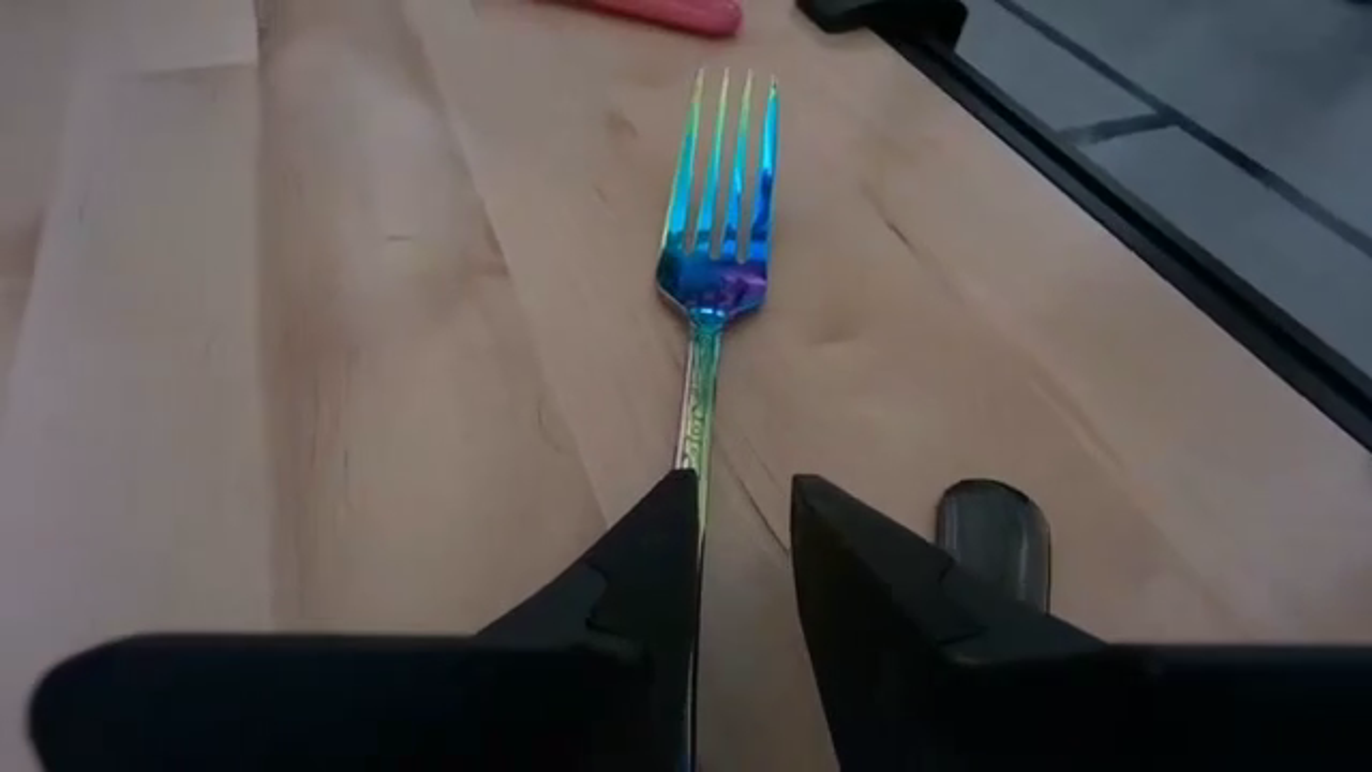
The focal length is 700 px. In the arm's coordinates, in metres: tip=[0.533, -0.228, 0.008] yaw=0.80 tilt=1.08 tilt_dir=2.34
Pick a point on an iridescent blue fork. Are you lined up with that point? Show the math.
Iridescent blue fork: pixel (708, 279)
Where the gripper would land if lowered straight down: (750, 532)
Error right in the picture: about -0.007 m
Error up in the picture: about 0.050 m
Picture right, in the arm's axes = (cos(yaw), sin(yaw)) = (cos(0.80), sin(0.80)) = (0.697, 0.717)
Picture up, in the arm's axes = (-sin(yaw), cos(yaw)) = (-0.717, 0.697)
Move = error right * picture right + error up * picture up = -0.007 * (0.697, 0.717) + 0.050 * (-0.717, 0.697) = (-0.041, 0.030) m
Target = tip + move = (0.533, -0.228) + (-0.041, 0.030) = (0.492, -0.198) m
Length of the move = sqrt((-0.041)^2 + 0.030^2) = 0.051 m
Lined up (within 0.02 m)? 0.051 >= 0.02, so no
